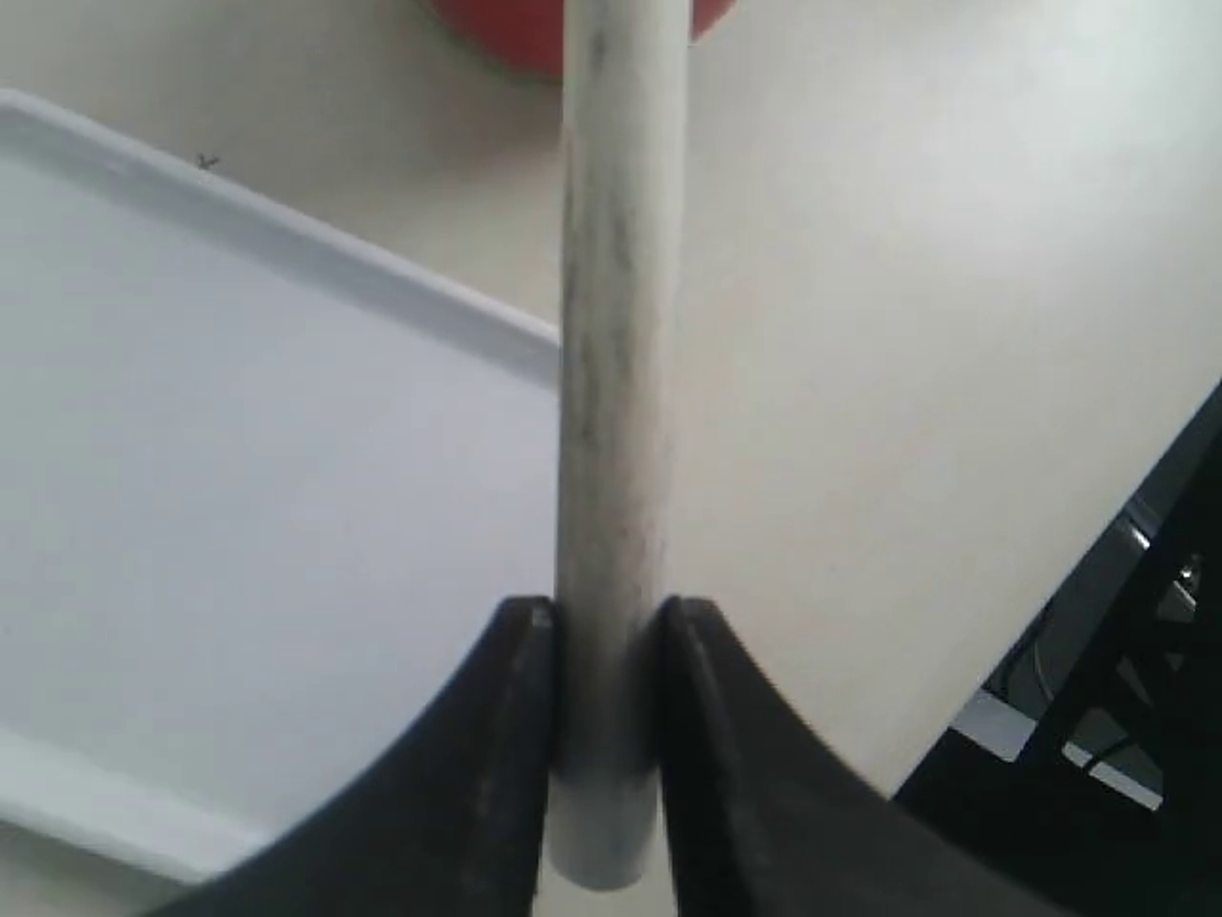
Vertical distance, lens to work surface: 31.4 centimetres
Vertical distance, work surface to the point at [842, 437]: 0.0 centimetres
